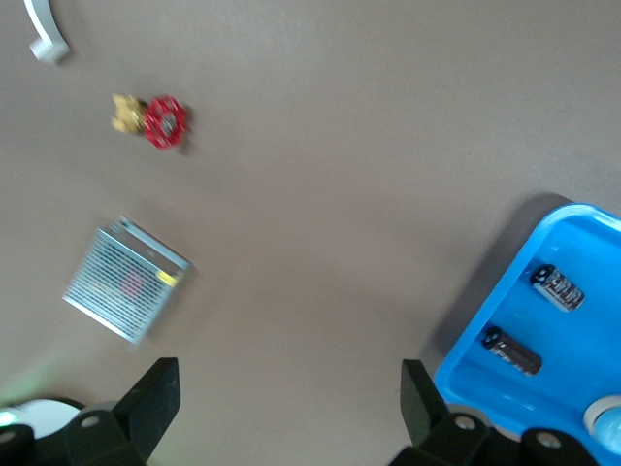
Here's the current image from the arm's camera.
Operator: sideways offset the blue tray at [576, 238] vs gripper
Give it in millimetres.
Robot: Right 289 mm
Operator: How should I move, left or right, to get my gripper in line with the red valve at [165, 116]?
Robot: Left
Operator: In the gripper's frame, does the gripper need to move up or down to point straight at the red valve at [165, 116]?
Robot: Up
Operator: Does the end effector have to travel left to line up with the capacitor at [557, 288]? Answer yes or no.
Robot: No
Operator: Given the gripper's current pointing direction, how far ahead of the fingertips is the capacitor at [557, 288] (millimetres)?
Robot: 219 mm
